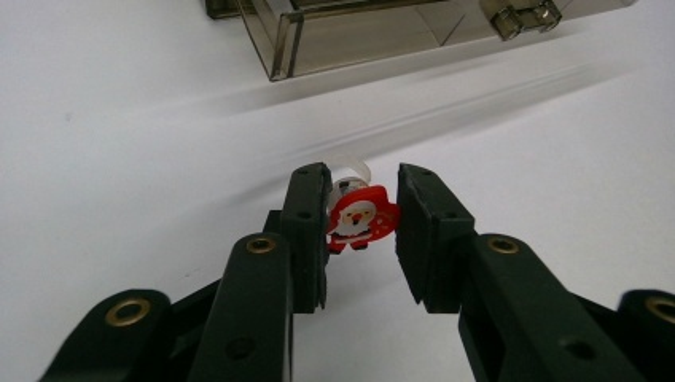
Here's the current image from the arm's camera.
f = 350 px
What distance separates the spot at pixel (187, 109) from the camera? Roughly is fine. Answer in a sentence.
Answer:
The estimated depth of the spot at pixel (187, 109) from the camera is 147 mm.
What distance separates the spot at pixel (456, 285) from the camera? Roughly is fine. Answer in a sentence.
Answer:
The estimated depth of the spot at pixel (456, 285) from the camera is 82 mm.
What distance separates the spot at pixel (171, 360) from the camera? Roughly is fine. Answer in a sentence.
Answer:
The estimated depth of the spot at pixel (171, 360) from the camera is 61 mm.
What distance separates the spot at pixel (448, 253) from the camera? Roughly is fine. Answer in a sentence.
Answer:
The estimated depth of the spot at pixel (448, 253) from the camera is 81 mm.
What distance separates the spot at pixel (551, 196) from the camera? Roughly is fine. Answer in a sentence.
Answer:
The estimated depth of the spot at pixel (551, 196) from the camera is 171 mm.
